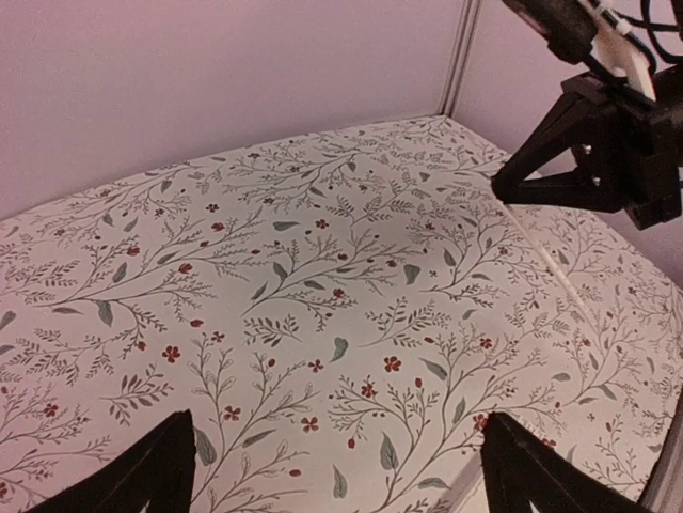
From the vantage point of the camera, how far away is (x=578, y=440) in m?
0.261

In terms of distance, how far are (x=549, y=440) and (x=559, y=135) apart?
0.868ft

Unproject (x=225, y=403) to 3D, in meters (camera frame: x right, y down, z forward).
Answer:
(-0.091, 0.122, 0.267)

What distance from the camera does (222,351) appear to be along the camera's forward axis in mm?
301

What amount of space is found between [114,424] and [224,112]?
0.463 metres

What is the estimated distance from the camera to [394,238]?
1.452 ft

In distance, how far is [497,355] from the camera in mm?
331

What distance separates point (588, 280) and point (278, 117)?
1.819ft

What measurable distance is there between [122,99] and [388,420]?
0.505m

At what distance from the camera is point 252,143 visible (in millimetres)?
595

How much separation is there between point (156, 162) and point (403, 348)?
44.9cm

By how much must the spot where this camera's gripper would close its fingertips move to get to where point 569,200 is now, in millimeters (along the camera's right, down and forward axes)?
(136, -82, 90)

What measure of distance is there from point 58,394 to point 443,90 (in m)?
0.912

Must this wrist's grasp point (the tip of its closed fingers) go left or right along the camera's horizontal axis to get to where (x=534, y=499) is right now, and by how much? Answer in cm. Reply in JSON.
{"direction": "right", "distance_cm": 4.5}

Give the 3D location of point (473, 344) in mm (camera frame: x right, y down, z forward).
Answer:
(134, 93, 338)

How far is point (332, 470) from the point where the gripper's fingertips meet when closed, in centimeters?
18.3

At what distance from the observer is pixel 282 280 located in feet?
1.220

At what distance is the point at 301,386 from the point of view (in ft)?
0.945

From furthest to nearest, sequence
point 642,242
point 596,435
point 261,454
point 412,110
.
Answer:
point 412,110
point 642,242
point 596,435
point 261,454

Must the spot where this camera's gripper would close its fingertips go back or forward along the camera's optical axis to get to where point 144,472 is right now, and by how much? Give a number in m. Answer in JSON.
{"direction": "back", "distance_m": 0.030}

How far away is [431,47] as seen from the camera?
0.694 metres

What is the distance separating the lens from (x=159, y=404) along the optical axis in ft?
0.836

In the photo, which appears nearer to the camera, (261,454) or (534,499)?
(534,499)

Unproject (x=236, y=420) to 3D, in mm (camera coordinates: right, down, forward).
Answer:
(-80, 133, 258)

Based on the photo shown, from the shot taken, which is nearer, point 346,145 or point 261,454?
point 261,454

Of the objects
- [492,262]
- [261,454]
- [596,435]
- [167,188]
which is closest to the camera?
[261,454]

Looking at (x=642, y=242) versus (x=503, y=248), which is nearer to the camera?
(x=503, y=248)
